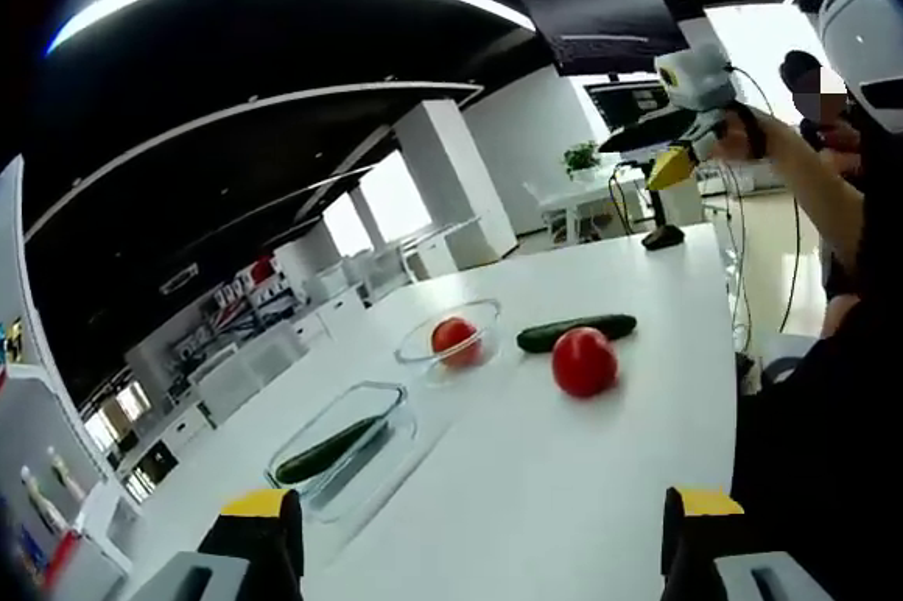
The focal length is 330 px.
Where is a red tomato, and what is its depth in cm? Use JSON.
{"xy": [586, 365], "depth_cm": 29.7}
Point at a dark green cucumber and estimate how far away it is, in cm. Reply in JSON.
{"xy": [541, 338], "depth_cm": 41.5}
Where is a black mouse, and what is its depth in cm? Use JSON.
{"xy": [668, 234], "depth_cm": 56.1}
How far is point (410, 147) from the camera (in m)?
3.966
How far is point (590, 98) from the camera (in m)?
0.670
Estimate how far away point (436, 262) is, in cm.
322.3
